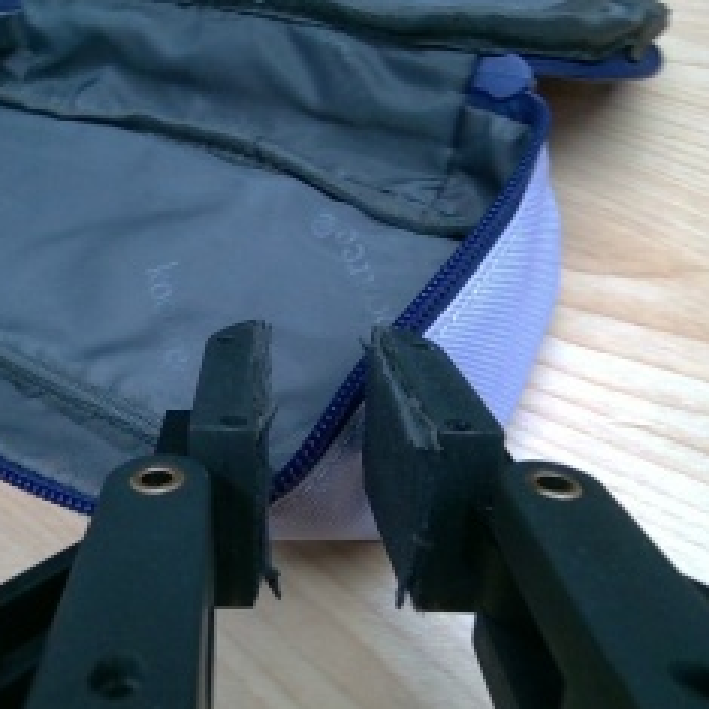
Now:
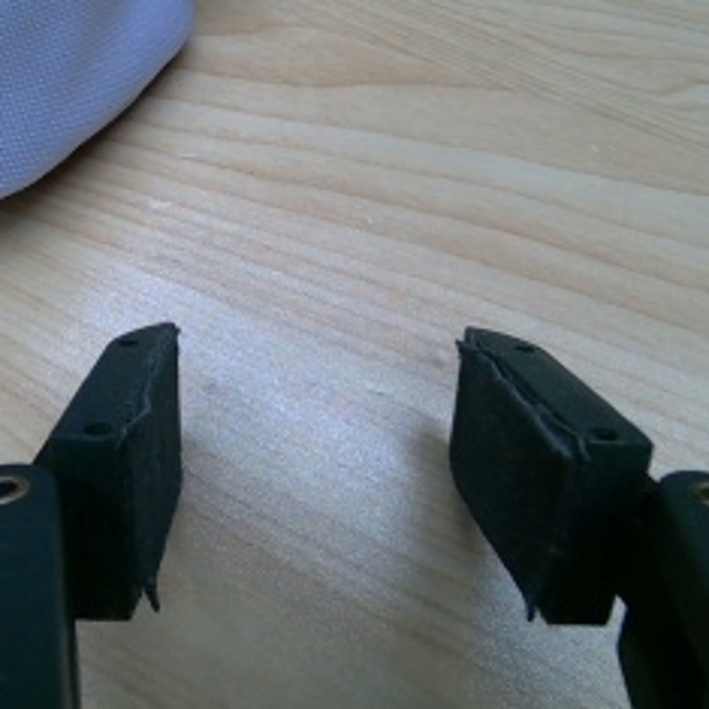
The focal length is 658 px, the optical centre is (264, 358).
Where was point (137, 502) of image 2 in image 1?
on the gripper
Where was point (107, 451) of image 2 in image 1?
on the gripper
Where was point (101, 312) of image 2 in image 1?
hidden
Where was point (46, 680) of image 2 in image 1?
on the gripper
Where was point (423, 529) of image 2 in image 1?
out of view
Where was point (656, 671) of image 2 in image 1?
on the gripper
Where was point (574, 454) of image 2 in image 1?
on the gripper
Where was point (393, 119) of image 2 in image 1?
out of view
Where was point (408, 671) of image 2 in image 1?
out of view
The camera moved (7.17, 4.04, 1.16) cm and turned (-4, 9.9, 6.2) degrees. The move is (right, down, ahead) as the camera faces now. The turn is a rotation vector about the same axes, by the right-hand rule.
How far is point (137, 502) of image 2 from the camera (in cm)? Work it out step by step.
In image 1: it moves with the camera, so can't triangulate
Depth by eye ≈ 7.0 cm
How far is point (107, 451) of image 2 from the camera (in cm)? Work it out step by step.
In image 1: it moves with the camera, so can't triangulate
Depth by eye ≈ 6.6 cm
